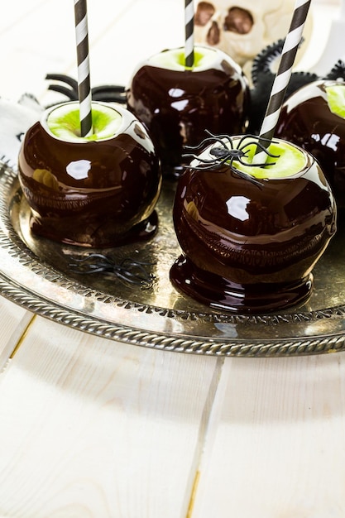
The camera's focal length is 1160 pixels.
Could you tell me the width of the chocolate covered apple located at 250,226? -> Probably around 81 mm.
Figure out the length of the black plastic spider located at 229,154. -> It's about 44 mm long.
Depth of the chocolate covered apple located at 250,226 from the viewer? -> It's 523 mm away.
